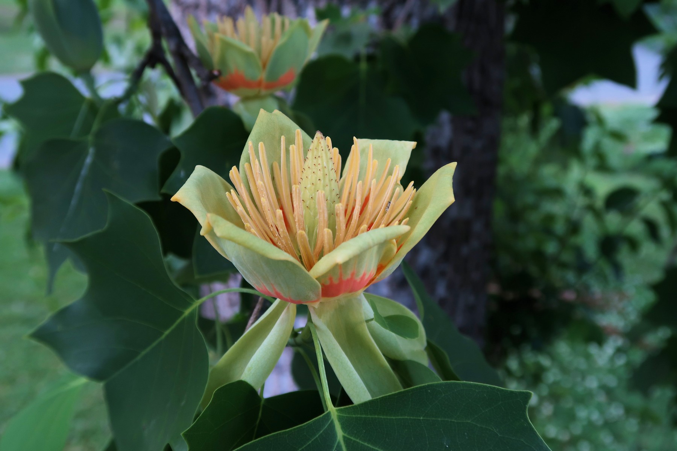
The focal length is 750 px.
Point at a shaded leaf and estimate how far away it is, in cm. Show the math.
Pixel: (87, 178)
Opposite edges: (31, 227), (155, 128)
Span in pixels = sqrt((155 - 31)^2 + (227 - 128)^2) = 159 px
Physical span ≈ 5.2 cm
Depth = focal length * physical span / span in pixels = 750 * 5.2 / 159 = 24.5 cm
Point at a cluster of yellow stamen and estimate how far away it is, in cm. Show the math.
Pixel: (317, 197)
Opposite edges: (227, 197), (413, 196)
Span in pixels = sqrt((413 - 227)^2 + (197 - 196)^2) = 186 px
Physical span ≈ 4.4 cm
Depth = focal length * physical span / span in pixels = 750 * 4.4 / 186 = 17.7 cm
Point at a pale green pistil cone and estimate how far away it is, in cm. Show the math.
Pixel: (319, 188)
Opposite edges: (313, 246), (319, 132)
Span in pixels = sqrt((319 - 313)^2 + (246 - 132)^2) = 114 px
Physical span ≈ 2.7 cm
Depth = focal length * physical span / span in pixels = 750 * 2.7 / 114 = 17.8 cm
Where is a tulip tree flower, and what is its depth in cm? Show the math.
Pixel: (318, 246)
Opposite edges: (280, 112), (355, 400)
Span in pixels = sqrt((355 - 280)^2 + (400 - 112)^2) = 298 px
Physical span ≈ 7.0 cm
Depth = focal length * physical span / span in pixels = 750 * 7.0 / 298 = 17.6 cm
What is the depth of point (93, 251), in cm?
19.3
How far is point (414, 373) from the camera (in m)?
0.185
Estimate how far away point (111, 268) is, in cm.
19.3
